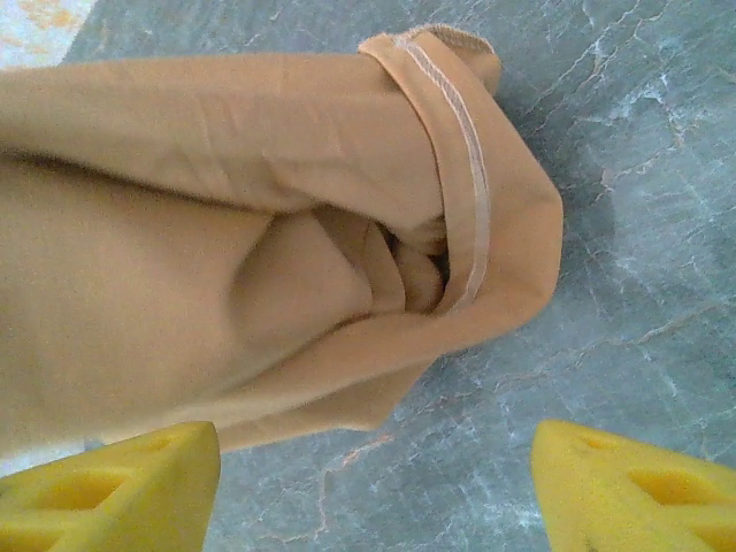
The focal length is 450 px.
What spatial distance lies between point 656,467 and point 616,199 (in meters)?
0.154

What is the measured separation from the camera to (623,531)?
62 mm

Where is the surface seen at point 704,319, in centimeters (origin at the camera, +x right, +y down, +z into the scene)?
(13.4, 1.9, 17.9)

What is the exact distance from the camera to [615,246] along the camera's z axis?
0.649 ft

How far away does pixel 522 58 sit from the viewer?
219 mm

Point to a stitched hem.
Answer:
(466, 173)

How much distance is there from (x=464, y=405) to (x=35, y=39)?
67.6 cm

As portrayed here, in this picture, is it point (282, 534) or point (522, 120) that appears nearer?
point (522, 120)

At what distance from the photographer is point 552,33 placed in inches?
8.23

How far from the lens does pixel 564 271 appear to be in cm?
21.2

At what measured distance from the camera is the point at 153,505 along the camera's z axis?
6.8 cm

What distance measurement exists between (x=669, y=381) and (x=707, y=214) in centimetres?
7.0

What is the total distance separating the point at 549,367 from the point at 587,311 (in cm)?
3.4

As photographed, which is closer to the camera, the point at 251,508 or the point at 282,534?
the point at 282,534

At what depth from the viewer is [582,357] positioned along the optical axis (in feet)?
0.686

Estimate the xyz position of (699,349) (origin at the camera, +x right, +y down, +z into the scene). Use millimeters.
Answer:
(133, 31, 181)

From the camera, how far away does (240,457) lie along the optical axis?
15.29 inches

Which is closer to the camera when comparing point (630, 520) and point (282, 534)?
point (630, 520)
